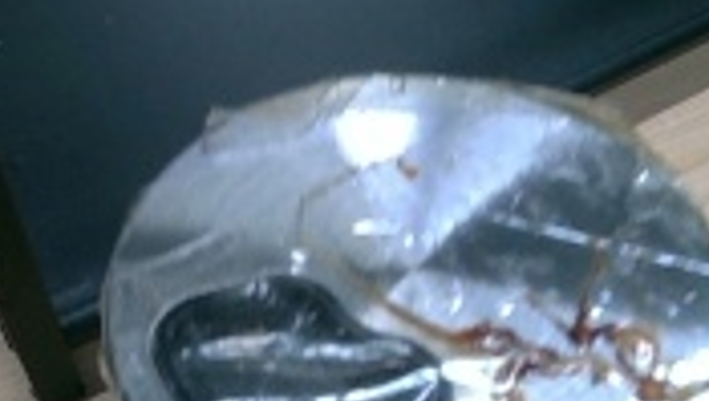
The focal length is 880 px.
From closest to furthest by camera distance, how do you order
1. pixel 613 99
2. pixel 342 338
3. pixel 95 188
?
pixel 342 338 < pixel 95 188 < pixel 613 99

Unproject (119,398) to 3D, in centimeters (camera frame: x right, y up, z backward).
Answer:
(-1.9, -1.6, -7.0)

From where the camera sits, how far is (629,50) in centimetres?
24.6

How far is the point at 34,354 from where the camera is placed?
0.168m

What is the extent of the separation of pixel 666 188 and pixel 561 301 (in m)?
0.018

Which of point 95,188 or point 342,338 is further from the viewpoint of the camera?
point 95,188

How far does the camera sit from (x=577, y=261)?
80 mm

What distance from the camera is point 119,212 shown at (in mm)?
206

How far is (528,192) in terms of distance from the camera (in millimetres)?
85

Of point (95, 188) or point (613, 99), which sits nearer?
point (95, 188)

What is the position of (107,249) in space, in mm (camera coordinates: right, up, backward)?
(-57, -11, -198)

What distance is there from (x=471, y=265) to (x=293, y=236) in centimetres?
1.6

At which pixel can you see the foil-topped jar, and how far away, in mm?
(427,390), 70 mm

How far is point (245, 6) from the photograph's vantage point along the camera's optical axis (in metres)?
0.267

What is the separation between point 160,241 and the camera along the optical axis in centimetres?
8.0

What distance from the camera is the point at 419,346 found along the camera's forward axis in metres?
0.073

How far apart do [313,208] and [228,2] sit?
0.199 m

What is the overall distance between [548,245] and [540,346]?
0.011 metres
